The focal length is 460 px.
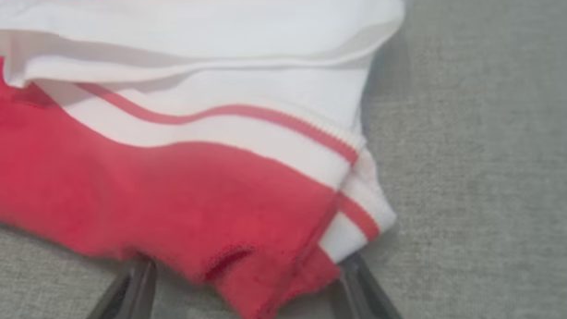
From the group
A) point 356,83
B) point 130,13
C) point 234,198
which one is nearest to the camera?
point 234,198

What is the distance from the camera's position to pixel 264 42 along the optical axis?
0.128 metres

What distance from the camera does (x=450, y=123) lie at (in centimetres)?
11.7

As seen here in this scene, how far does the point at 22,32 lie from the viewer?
13.2 centimetres

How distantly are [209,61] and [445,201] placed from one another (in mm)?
70

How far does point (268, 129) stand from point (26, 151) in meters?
0.079

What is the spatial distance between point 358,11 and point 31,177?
0.101m

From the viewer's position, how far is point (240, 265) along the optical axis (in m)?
0.091

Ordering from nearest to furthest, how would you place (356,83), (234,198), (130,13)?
(234,198) → (356,83) → (130,13)

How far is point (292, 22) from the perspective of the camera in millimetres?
130

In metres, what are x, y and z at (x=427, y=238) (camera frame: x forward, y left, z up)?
(0.099, -0.030, -0.017)

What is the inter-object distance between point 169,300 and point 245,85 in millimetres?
57

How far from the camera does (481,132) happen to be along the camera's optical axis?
11.3cm

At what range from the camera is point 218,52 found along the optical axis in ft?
0.422

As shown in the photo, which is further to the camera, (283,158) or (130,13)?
(130,13)

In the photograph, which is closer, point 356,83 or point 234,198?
point 234,198

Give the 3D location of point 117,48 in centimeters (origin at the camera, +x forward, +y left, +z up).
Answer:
(13.1, 4.7, 3.1)

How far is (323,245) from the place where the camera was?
0.091 metres

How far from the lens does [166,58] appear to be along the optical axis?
0.424ft

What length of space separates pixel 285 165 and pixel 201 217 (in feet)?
0.069

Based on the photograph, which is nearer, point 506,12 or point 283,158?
point 283,158

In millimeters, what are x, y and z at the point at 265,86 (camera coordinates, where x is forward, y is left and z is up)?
(119, 5, 18)

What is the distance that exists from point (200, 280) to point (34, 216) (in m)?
0.057
